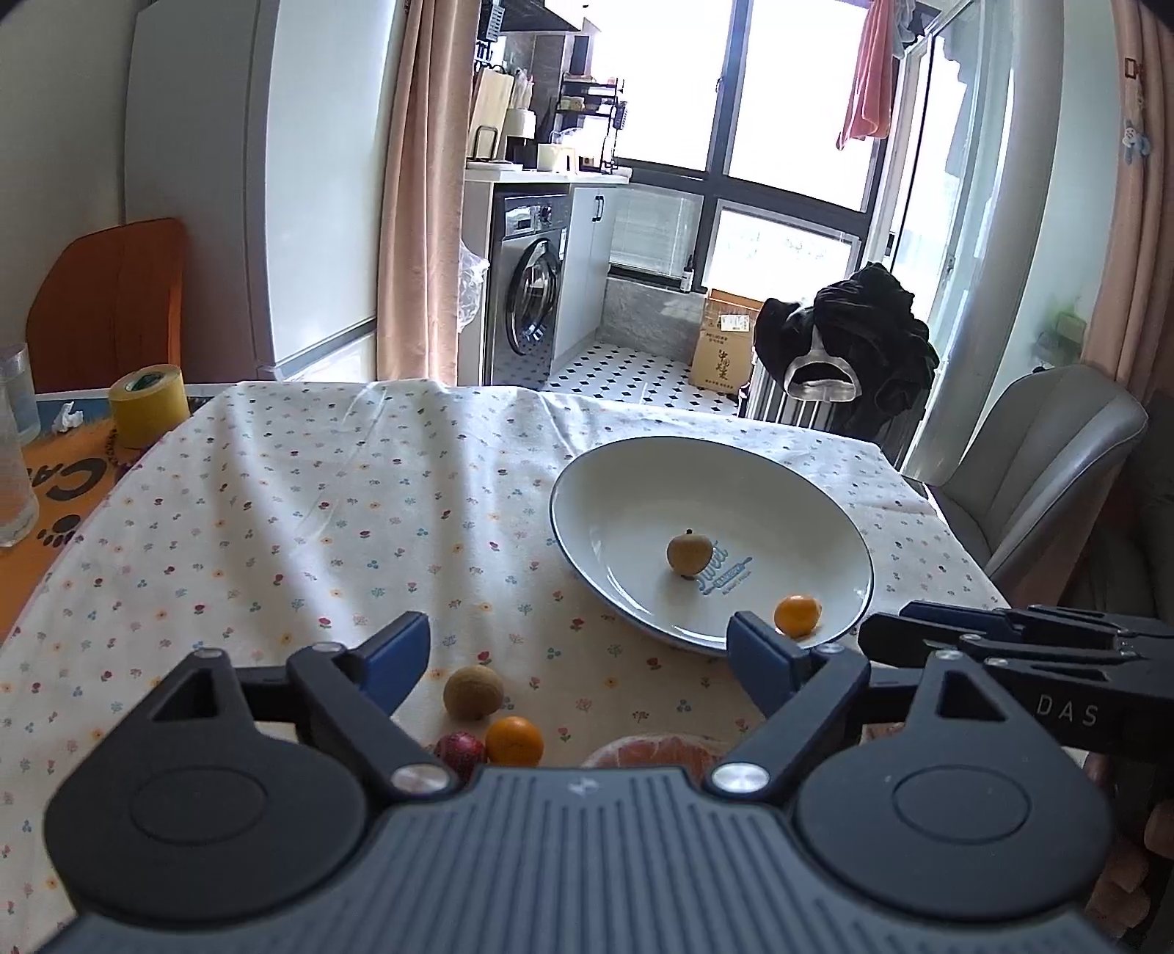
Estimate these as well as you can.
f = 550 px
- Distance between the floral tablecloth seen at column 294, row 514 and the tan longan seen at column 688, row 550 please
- approx. 26 centimeters
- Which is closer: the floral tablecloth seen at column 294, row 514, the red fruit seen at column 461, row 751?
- the red fruit
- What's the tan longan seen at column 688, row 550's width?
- approx. 3 centimeters
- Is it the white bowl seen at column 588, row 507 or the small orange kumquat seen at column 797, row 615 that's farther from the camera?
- the white bowl
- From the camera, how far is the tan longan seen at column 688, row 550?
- approx. 32 centimeters
